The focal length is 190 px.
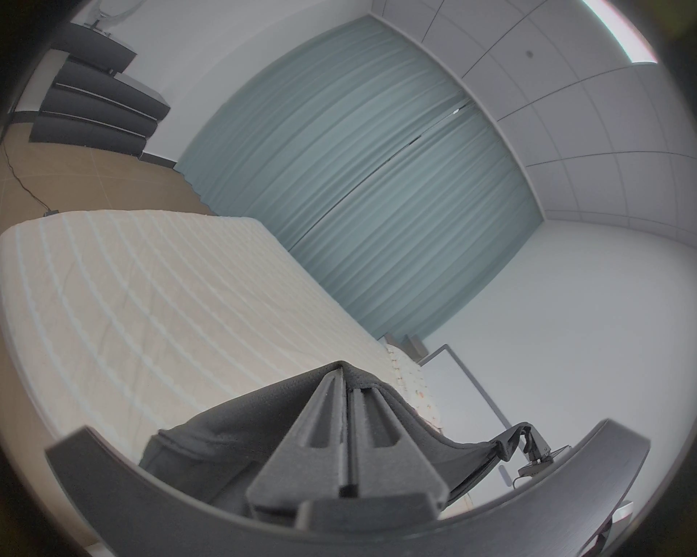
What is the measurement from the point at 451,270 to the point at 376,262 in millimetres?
801

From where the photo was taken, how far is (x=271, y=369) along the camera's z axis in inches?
19.53

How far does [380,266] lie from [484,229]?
1193 millimetres

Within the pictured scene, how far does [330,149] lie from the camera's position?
144.5 cm

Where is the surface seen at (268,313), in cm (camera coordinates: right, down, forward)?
(-30.2, 13.3, 68.0)

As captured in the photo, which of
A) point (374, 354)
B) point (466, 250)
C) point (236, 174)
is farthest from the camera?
point (466, 250)

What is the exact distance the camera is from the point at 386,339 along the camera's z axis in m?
1.924

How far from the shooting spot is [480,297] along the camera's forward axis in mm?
1792

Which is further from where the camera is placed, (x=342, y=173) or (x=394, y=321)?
(x=394, y=321)

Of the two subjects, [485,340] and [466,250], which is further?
[466,250]

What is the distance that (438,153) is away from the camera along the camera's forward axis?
1466 millimetres

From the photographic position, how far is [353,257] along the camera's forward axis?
171.5 centimetres

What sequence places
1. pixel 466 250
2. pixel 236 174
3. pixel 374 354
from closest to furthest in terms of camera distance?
pixel 374 354 → pixel 236 174 → pixel 466 250

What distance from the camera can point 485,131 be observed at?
138.4 centimetres

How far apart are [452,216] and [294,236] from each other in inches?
59.51

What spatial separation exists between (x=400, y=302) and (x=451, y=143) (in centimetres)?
167.9

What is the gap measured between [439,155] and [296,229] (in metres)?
1.512

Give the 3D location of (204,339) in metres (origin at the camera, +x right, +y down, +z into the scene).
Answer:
(-0.353, 0.149, 0.380)

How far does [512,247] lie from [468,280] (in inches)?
28.46

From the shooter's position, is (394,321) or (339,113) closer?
(339,113)

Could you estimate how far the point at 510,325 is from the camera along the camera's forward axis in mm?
1284

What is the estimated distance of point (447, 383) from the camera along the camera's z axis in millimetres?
1331

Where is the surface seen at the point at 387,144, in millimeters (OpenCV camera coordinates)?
(353, -1194, 1443)
